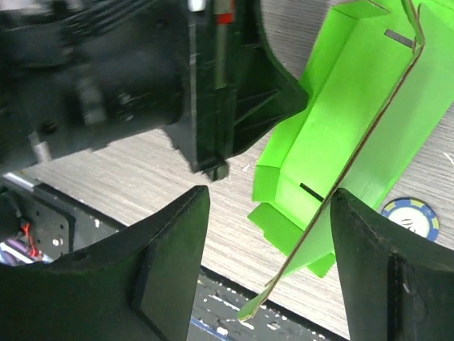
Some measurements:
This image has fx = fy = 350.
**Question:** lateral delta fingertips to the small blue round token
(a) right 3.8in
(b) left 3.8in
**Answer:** (a) right 3.8in

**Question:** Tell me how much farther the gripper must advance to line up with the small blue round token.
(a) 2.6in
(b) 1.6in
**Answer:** (b) 1.6in

